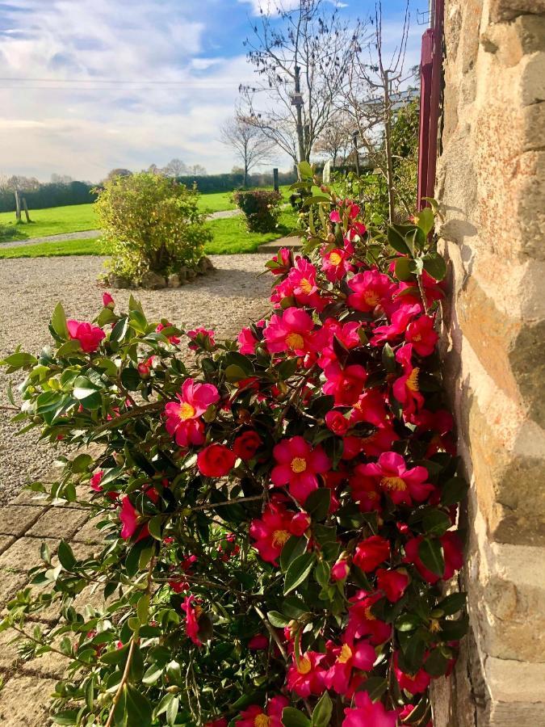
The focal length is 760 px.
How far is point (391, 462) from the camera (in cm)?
117.8
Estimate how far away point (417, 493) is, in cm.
117.8
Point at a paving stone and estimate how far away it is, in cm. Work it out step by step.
Pixel: (58, 523)
Edges: (27, 531), (88, 515)
Size in pixels = sqrt((88 - 27)^2 + (531 - 515)^2) = 63 px
True size: about 17.0 cm
Depth = focal length * true size / size in pixels = 760 * 17.0 / 63 = 205.1 cm
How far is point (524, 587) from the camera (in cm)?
107.0
